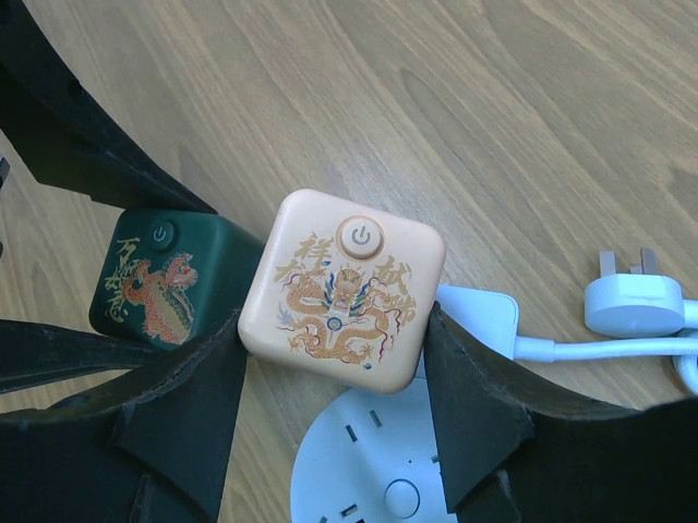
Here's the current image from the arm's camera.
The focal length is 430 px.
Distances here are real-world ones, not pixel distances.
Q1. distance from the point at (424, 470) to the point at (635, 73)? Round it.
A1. Just about 0.23 metres.

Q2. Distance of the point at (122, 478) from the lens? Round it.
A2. I'd say 0.07 metres.

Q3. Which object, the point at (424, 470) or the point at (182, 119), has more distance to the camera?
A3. The point at (182, 119), by depth.

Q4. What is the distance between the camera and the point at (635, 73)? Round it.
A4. Depth: 0.23 metres.

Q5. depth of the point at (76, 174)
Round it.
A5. Looks like 0.17 metres.

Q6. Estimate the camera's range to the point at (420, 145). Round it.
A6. I'd estimate 0.25 metres.

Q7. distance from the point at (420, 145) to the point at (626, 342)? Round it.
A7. Approximately 0.15 metres.

